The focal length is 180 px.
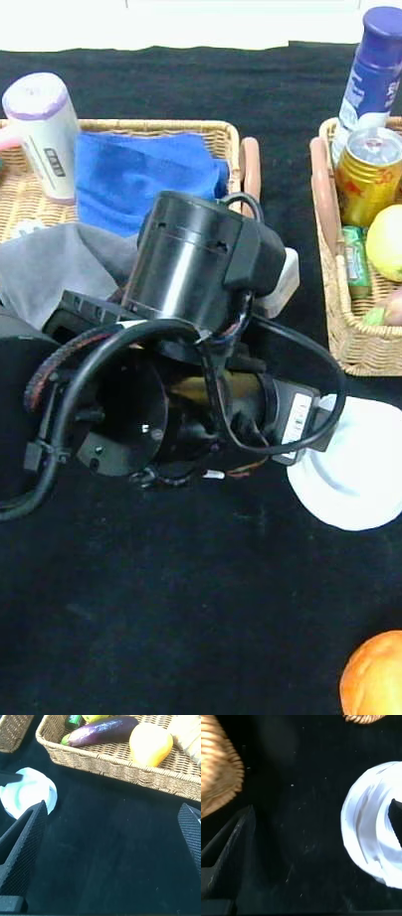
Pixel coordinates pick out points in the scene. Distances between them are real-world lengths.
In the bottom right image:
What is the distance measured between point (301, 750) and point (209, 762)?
79 mm

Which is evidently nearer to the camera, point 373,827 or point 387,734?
point 373,827

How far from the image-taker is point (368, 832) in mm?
121

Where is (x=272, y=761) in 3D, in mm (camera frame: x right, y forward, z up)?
(-21, 132, 39)

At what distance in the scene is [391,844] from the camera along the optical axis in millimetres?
125

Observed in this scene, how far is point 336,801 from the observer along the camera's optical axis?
5.61 inches

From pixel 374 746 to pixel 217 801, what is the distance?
127 mm

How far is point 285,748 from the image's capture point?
0.435ft

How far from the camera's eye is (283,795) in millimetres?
135

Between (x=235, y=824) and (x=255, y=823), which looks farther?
(x=255, y=823)

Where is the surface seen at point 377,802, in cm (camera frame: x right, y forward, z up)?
(5.2, 12.0, 0.9)

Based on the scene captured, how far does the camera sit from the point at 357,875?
0.150 m

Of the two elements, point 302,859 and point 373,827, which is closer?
point 373,827

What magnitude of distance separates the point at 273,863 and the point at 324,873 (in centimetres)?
4.2

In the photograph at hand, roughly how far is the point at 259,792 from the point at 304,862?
0.063 metres

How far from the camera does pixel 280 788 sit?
13.5 centimetres

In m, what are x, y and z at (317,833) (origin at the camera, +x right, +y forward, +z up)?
(0.013, 0.141, -0.014)

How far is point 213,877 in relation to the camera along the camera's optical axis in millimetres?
71

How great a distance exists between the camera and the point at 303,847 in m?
0.140

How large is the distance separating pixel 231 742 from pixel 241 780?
1.09 inches

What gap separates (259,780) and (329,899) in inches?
4.33
